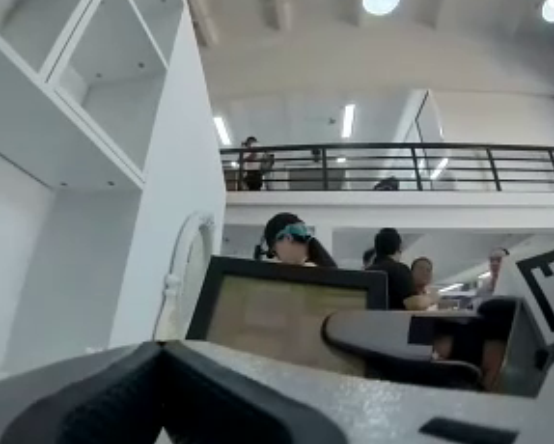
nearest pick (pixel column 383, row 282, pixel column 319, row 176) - pixel column 383, row 282
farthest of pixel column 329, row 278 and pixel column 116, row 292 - pixel column 116, row 292
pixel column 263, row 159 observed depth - 491.9 centimetres
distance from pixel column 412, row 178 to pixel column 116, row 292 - 487.0 centimetres
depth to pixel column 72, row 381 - 6.4 centimetres
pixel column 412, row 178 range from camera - 465.0 centimetres
